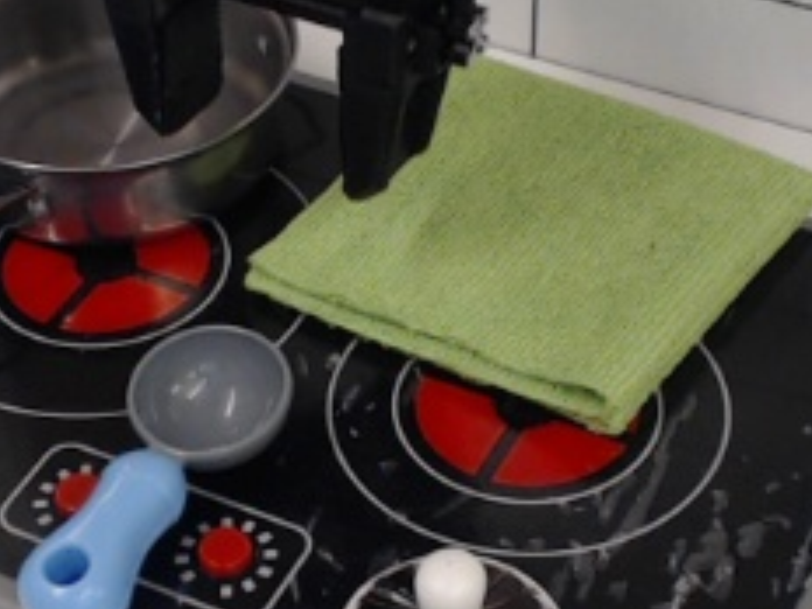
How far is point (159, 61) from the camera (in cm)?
49.6
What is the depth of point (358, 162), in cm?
47.9
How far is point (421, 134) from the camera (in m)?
0.494
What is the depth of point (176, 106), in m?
0.510
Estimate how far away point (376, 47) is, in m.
0.455
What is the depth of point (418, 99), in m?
0.489
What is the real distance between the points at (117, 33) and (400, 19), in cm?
7.8
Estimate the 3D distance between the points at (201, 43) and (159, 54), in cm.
1.8
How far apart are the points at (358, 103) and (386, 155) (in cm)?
1.4
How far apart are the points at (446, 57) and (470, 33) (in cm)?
0.7
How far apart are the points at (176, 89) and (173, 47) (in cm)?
1.2
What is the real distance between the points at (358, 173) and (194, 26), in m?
0.059
